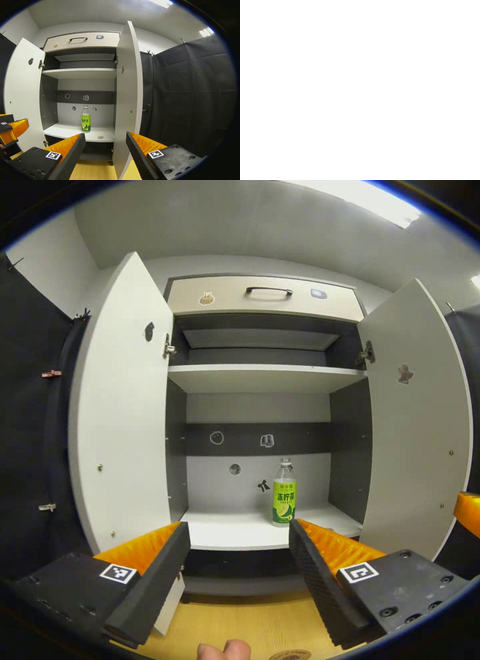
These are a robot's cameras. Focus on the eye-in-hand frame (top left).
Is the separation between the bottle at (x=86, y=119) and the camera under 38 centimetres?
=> No.
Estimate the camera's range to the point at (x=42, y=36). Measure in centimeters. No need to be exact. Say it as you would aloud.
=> One hundred four centimetres.
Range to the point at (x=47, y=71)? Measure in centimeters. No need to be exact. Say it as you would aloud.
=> Thirty-nine centimetres.
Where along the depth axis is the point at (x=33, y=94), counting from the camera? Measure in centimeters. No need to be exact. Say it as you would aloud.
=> Twenty-nine centimetres.
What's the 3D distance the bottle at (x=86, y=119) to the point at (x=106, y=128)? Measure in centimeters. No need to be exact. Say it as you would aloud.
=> Twenty-three centimetres.
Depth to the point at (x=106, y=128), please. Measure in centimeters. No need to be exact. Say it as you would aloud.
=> Sixty-six centimetres.
